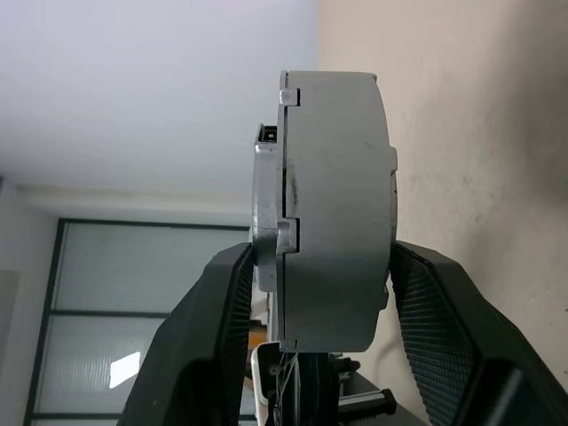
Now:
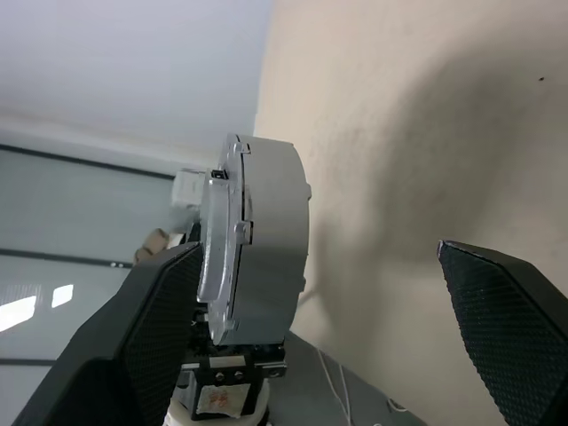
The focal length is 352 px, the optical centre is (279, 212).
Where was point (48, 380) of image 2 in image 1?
on the gripper
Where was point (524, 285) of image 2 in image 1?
on the gripper
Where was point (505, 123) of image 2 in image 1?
out of view
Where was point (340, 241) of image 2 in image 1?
hidden
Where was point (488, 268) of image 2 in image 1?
on the gripper
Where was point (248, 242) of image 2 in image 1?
moved
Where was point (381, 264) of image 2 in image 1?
hidden
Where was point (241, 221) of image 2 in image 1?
moved
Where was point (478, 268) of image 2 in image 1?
on the gripper
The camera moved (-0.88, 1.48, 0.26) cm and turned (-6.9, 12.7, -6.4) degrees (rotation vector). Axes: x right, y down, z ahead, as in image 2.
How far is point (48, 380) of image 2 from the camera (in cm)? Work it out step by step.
Same point in image 1: it moves with the camera, so can't triangulate
Estimated depth ≈ 5.5 cm
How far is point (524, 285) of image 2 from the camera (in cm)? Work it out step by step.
Same point in image 1: it moves with the camera, so can't triangulate
Estimated depth ≈ 7.0 cm
